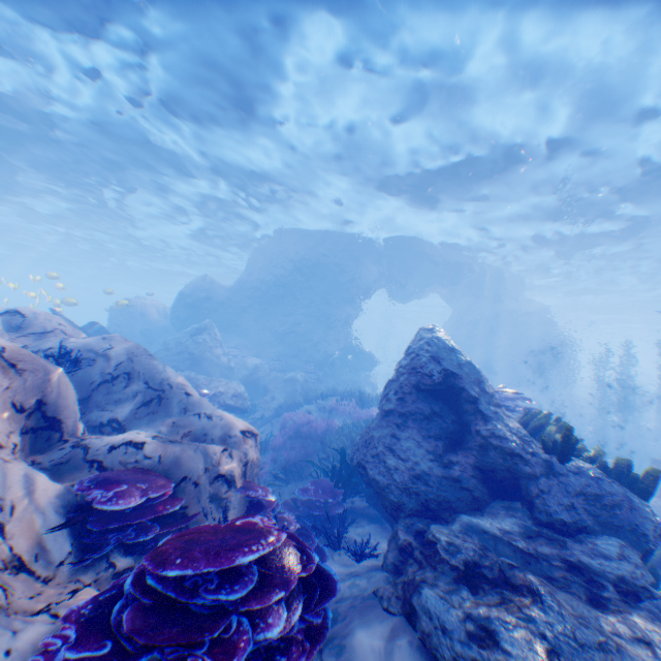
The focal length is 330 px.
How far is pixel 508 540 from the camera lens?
14.2 feet

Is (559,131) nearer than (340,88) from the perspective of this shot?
No

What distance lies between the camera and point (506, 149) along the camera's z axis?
13062 mm

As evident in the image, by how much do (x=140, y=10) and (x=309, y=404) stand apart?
1528 cm

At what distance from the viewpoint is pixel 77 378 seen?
20.1 feet

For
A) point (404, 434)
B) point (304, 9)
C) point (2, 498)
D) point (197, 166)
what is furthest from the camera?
point (197, 166)

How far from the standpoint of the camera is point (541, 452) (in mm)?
5160

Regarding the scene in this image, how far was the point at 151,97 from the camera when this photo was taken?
40.6 ft

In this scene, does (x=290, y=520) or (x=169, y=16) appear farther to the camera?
(x=169, y=16)

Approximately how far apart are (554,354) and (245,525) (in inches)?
1123

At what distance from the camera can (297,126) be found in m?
13.1

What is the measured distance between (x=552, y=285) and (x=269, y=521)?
1390 inches

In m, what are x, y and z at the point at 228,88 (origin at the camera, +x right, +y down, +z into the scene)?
(-3.55, -8.44, 11.52)

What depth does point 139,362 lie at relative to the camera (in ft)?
22.1

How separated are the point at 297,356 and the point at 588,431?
18.9 metres

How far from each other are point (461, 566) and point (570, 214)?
19.8 m

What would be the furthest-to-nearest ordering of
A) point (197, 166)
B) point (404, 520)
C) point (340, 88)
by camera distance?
1. point (197, 166)
2. point (340, 88)
3. point (404, 520)

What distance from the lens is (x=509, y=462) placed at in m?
5.18

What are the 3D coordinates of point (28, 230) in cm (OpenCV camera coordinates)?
(-2884, -951, 3155)

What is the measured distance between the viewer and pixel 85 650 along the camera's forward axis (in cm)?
207

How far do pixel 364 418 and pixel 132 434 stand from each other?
10070 millimetres

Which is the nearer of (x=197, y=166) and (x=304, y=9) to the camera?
(x=304, y=9)

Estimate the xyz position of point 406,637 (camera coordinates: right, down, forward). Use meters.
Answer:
(0.75, 3.05, 3.28)
